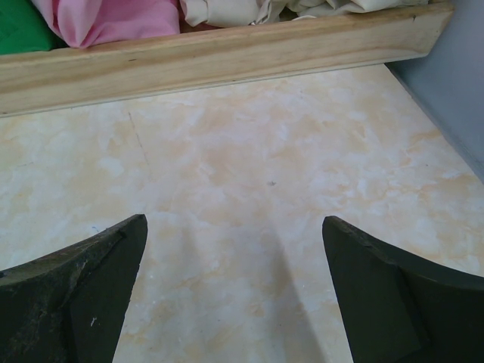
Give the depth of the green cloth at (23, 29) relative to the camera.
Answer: The range from the camera to the green cloth at (23, 29) is 23.1 cm.
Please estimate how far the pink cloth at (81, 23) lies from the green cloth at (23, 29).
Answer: The vector from the pink cloth at (81, 23) to the green cloth at (23, 29) has a length of 5.5 cm.
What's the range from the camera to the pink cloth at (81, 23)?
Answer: The camera's distance to the pink cloth at (81, 23) comes out to 21.7 cm.
